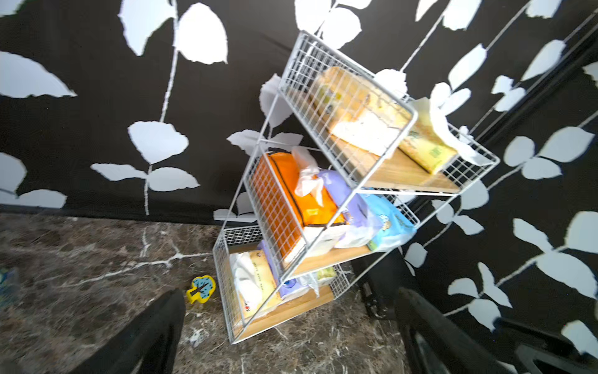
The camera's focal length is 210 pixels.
The lilac pack at (364, 222) sits 28 centimeters from the gripper's fingertips.
